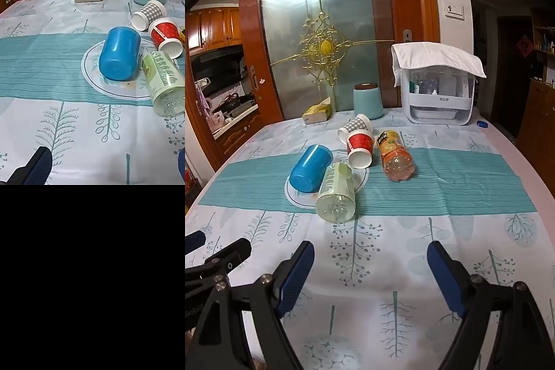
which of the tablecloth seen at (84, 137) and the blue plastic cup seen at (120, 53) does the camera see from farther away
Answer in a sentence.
The blue plastic cup sits farther back.
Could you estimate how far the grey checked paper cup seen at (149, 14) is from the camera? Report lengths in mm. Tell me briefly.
About 424 millimeters from the camera.
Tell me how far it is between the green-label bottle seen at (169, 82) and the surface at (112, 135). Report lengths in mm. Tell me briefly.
~113 millimeters
